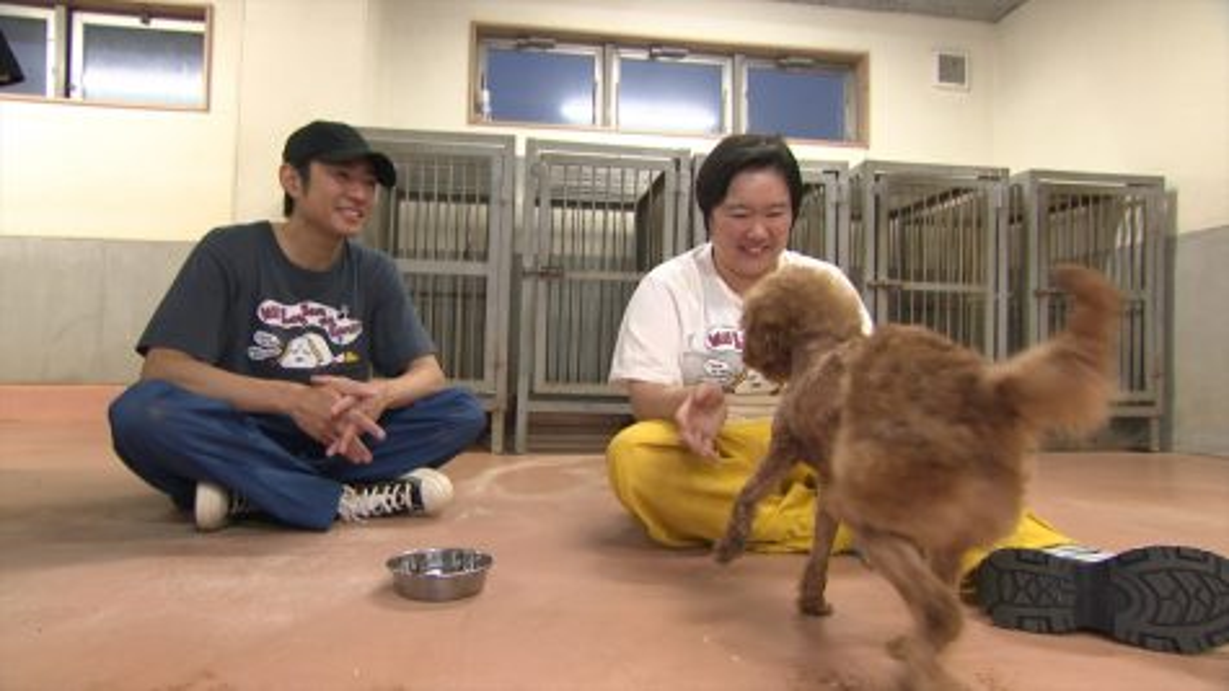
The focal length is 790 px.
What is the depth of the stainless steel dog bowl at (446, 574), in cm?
146.8
